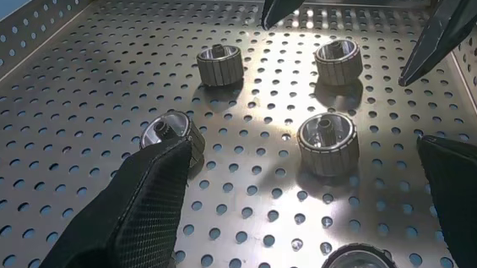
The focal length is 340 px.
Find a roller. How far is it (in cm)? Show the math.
Location: (327, 144)
Opposite edges: (322, 113), (335, 177)
Apparent span = √((335 - 322)² + (177 - 113)²) = 65 px
Physical span ≈ 4.0 cm
Depth = focal length × physical span / apparent span = 340 × 4.0 / 65 = 20.9 cm
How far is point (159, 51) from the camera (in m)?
0.32
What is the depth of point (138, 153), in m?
0.08
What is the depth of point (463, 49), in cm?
27.8
